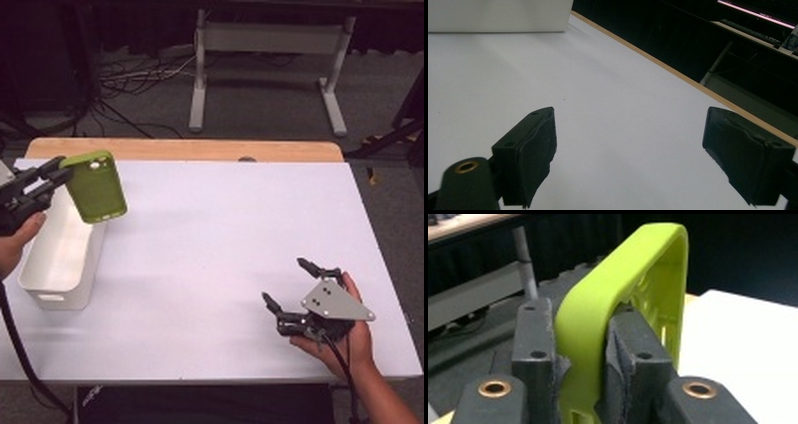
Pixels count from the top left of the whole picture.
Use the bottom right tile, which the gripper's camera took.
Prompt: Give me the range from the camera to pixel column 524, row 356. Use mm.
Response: 81mm.

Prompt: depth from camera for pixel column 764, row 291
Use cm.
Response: 142.9cm.

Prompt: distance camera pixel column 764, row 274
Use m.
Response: 1.406m.

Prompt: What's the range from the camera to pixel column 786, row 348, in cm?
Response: 56.2cm.

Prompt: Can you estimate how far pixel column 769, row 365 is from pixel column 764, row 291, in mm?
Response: 965mm.

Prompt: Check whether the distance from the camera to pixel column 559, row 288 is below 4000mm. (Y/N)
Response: Y.

